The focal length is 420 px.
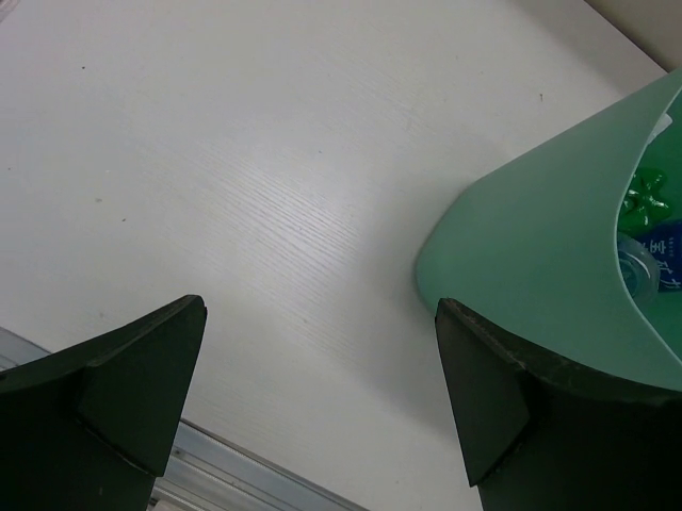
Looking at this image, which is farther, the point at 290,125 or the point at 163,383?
the point at 290,125

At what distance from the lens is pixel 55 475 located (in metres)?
0.073

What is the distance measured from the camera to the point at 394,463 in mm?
431

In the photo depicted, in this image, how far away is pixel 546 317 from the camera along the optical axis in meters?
0.263

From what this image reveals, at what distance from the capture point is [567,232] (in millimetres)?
238

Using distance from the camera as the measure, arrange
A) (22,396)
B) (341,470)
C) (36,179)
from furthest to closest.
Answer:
1. (341,470)
2. (36,179)
3. (22,396)

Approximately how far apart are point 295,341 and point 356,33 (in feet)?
1.118

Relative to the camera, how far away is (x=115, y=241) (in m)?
0.378

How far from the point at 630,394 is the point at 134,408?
0.102m

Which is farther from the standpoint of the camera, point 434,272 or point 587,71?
point 587,71

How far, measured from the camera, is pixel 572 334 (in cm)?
24.9

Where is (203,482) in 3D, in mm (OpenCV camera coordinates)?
(-119, 205, 381)

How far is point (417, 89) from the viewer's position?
475 millimetres

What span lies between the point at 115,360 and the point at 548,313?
248 millimetres

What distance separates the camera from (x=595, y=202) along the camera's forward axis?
22.4cm

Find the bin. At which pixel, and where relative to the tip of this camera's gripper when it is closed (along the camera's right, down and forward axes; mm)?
(533,266), offset (133, -12, 116)

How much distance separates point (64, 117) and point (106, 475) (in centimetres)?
39.0

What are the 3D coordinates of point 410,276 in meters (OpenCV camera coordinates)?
(0.084, 0.018, 0.453)
